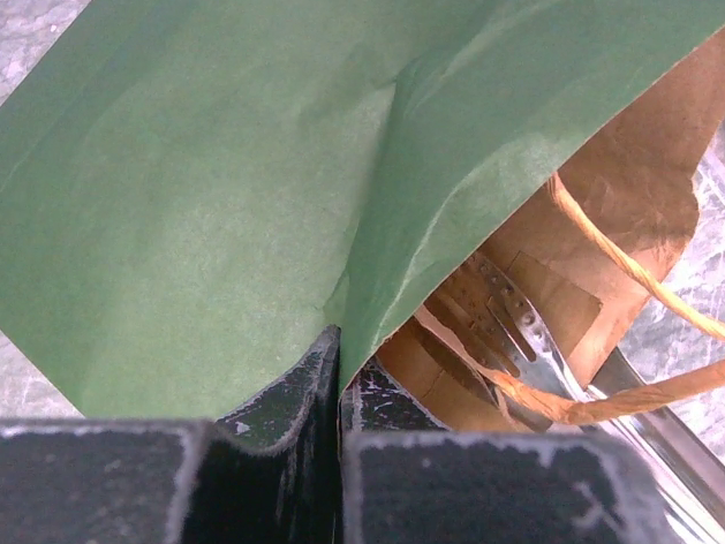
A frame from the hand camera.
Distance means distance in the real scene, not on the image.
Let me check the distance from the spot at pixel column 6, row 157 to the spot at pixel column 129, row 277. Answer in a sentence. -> The vector from the spot at pixel column 6, row 157 to the spot at pixel column 129, row 277 has a length of 10.1 cm.
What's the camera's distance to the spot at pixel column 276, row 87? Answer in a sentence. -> The range from the camera to the spot at pixel column 276, row 87 is 20.7 cm.
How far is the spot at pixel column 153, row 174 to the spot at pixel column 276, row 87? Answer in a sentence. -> The actual distance between the spot at pixel column 153, row 174 and the spot at pixel column 276, row 87 is close to 6.4 cm.
